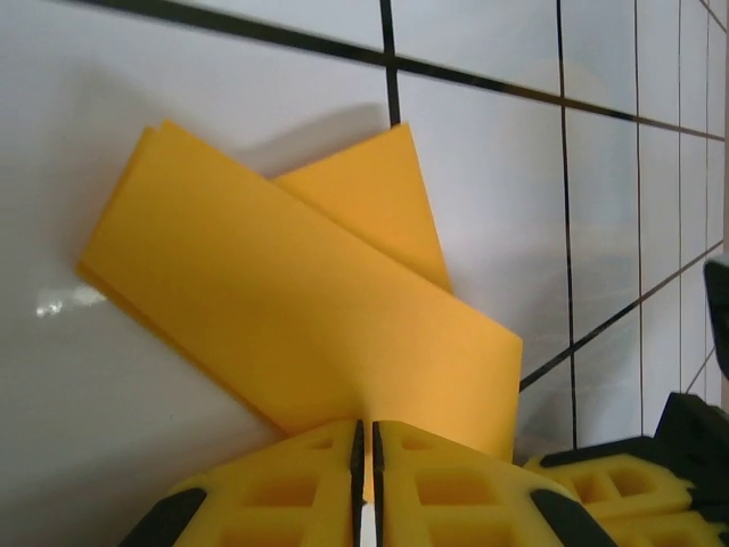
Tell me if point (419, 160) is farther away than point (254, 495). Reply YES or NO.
YES

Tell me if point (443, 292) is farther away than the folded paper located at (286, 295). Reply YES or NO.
YES

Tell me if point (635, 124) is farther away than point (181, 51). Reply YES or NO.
YES

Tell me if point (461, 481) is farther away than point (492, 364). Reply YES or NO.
NO

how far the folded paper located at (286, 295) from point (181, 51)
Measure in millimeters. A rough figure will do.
44

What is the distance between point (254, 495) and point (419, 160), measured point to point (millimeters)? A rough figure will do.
84

